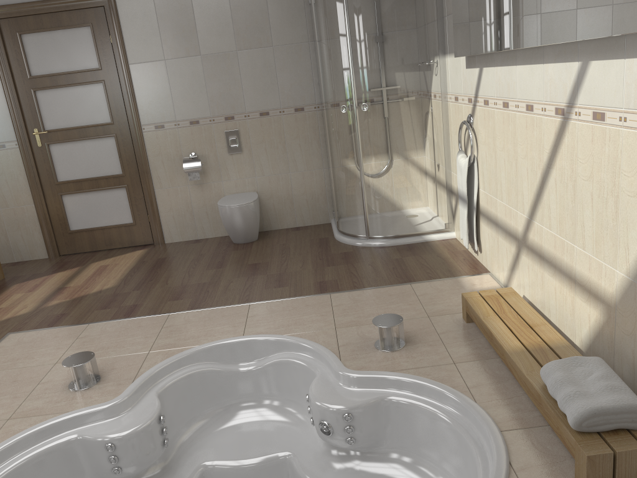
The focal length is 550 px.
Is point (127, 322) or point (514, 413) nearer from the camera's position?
point (514, 413)

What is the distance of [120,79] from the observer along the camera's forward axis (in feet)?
15.2

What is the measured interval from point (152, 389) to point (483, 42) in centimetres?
238

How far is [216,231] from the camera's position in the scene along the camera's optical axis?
5.03m

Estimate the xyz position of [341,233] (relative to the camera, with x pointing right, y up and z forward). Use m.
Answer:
(0.18, 0.04, 4.49)

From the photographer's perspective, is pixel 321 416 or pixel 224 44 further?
pixel 224 44

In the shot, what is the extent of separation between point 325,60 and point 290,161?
107 cm

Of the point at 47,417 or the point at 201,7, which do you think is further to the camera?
the point at 201,7

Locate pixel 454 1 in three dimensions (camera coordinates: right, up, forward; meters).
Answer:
(0.79, 1.38, 3.21)

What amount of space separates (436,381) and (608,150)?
1123mm

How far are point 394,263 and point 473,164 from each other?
852mm

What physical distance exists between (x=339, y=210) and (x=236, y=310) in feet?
4.70

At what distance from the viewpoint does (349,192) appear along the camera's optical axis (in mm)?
4244

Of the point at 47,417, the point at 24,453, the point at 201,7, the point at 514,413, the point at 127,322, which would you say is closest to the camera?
the point at 514,413

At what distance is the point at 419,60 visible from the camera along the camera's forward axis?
3.84 metres

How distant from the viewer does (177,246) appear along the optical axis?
16.1 feet

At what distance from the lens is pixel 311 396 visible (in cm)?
244

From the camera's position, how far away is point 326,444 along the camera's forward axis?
2.58m

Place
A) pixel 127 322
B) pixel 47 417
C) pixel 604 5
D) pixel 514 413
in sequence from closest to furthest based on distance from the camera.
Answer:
pixel 604 5
pixel 514 413
pixel 47 417
pixel 127 322

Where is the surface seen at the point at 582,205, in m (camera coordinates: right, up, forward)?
(1.03, 0.13, 2.16)

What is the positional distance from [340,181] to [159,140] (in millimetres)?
1676

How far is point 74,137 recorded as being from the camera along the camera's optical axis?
15.6 ft

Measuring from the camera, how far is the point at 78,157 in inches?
190
